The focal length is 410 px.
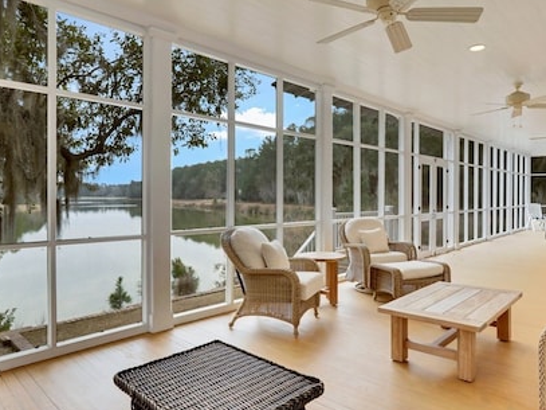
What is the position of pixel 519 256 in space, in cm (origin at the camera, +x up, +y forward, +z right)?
(-105, 820, 510)

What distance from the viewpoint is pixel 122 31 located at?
12.2 feet

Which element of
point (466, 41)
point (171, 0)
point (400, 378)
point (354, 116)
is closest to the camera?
point (400, 378)

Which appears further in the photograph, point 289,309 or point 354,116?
point 354,116

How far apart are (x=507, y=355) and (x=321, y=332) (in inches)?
60.1

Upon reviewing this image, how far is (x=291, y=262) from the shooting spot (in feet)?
14.8

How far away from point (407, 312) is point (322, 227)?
275 centimetres

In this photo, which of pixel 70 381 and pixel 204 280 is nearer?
pixel 70 381

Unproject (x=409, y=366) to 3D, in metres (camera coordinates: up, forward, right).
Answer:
(-1.18, 2.98, 1.01)

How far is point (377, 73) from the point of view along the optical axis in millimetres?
5188

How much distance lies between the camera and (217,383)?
175 cm

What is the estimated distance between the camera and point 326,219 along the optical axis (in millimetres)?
5604

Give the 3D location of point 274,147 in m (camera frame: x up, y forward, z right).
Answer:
(0.71, 5.05, 0.03)

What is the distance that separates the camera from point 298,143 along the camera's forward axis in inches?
210

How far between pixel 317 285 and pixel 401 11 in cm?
252

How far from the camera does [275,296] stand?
12.3 feet

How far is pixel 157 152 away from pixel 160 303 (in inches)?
54.6

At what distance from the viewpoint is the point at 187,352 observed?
6.76ft

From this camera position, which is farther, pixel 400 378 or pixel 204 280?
pixel 204 280

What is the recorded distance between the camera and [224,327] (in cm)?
397

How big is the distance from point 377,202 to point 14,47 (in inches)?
208

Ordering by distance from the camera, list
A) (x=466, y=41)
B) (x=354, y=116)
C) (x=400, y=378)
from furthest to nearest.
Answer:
(x=354, y=116)
(x=466, y=41)
(x=400, y=378)

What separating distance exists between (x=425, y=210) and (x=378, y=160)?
2.01 metres
